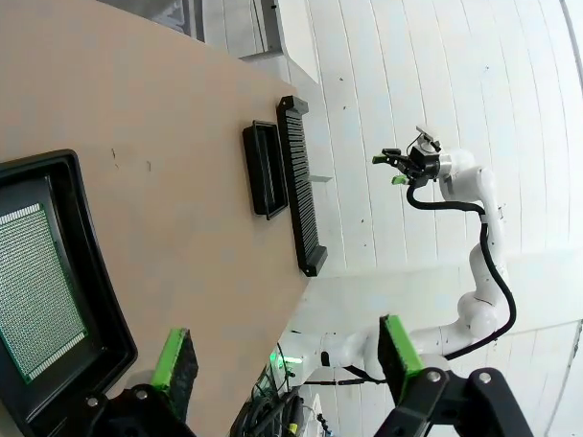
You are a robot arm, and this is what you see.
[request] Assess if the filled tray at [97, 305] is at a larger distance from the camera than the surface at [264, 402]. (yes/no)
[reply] No
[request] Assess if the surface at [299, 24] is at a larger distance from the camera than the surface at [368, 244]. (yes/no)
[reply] No
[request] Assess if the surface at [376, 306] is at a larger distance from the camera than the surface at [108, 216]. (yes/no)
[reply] Yes
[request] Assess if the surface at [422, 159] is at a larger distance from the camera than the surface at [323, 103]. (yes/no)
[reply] No
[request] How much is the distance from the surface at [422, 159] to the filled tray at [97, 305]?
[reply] Approx. 80.3 cm
